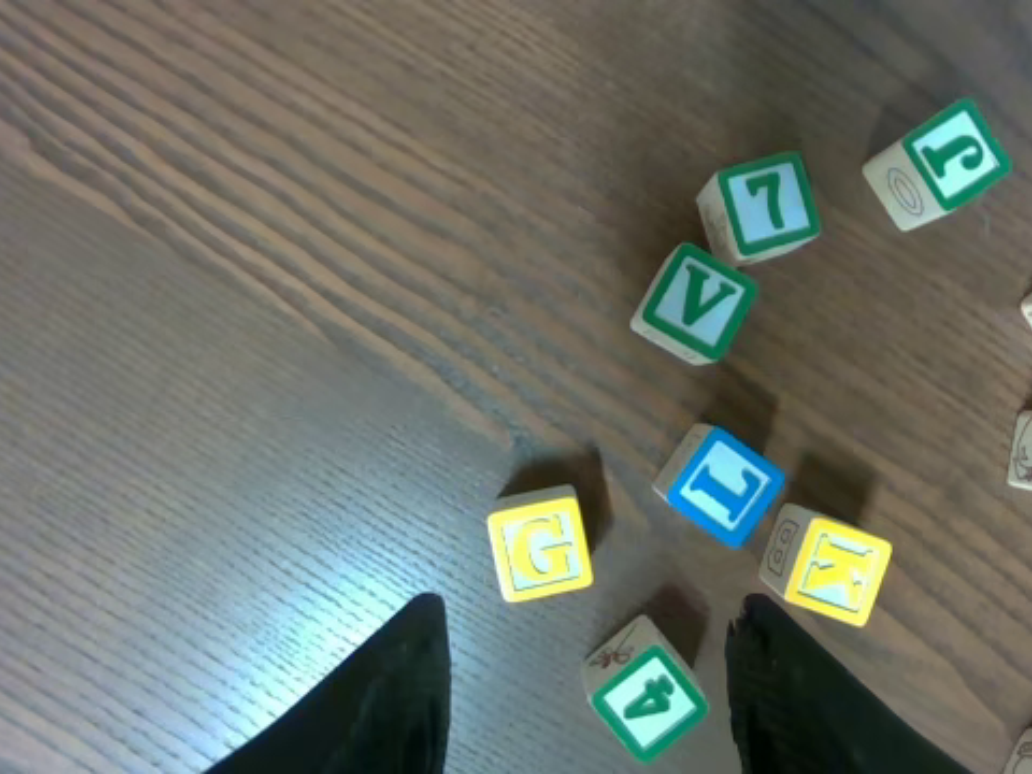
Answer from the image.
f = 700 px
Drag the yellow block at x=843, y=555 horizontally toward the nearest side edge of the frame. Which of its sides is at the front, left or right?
Right
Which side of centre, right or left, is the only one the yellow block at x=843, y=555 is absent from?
Left
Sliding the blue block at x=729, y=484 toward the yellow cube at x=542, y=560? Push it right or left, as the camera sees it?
Left
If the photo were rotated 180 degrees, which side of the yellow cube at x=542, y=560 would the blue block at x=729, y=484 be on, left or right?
Left
